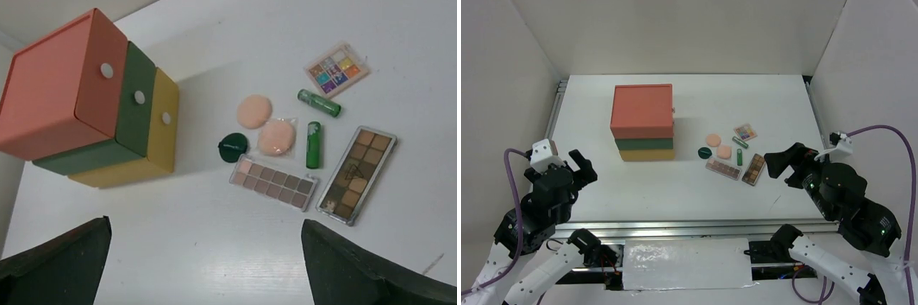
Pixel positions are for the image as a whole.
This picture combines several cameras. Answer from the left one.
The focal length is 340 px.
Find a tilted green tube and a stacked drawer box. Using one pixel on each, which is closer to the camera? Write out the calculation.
Tilted green tube: pixel (318, 103), depth ~ 49.3 cm
Stacked drawer box: pixel (80, 91), depth ~ 44.3 cm
Comparison: 44.3 < 49.3
Closer to the camera: stacked drawer box
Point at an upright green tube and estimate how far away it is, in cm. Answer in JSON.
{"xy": [313, 143], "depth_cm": 48.6}
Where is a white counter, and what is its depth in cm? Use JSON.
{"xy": [192, 238], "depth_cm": 54.6}
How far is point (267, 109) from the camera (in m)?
0.55
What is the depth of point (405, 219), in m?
0.41
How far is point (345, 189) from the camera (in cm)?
44.6
